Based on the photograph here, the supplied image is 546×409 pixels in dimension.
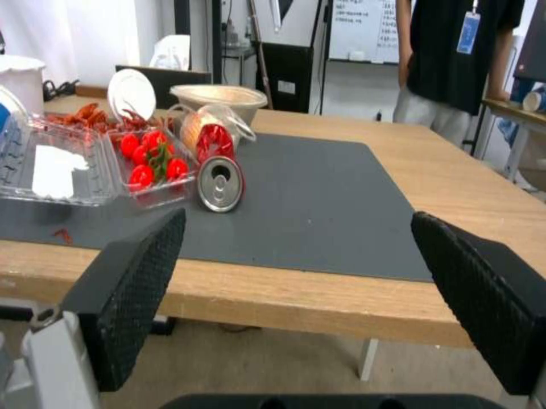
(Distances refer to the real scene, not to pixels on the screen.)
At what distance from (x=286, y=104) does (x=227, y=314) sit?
2.624 metres

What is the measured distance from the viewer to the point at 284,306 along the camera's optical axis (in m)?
0.216

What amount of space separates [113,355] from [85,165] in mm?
351

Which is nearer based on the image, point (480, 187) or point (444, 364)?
point (480, 187)

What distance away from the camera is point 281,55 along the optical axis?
254.7 centimetres

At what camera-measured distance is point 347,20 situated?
7.459ft

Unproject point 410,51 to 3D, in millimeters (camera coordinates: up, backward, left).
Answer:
(543, -1248, -636)

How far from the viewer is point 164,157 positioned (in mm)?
369

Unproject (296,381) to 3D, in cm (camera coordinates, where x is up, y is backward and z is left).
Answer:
(-48.2, -101.9, -9.2)

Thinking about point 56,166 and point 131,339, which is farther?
point 56,166

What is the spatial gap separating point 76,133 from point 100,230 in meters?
0.197

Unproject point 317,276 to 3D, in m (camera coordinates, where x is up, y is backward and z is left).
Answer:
(-0.045, -0.244, -0.040)

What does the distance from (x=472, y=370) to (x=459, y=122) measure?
80.5 centimetres

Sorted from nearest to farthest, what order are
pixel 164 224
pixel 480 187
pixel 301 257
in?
1. pixel 164 224
2. pixel 301 257
3. pixel 480 187

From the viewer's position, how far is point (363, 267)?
25.4 cm

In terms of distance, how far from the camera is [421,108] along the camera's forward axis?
4.074ft

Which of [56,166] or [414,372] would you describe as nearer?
[56,166]

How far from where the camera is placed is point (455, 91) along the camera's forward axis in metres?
1.179

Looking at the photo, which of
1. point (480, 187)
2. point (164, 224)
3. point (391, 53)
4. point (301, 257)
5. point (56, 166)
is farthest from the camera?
point (391, 53)

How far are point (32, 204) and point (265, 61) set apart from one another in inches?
98.61

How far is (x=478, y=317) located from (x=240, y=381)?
3.401ft

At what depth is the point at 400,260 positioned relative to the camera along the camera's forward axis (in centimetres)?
26.5

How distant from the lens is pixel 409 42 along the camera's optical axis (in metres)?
1.245
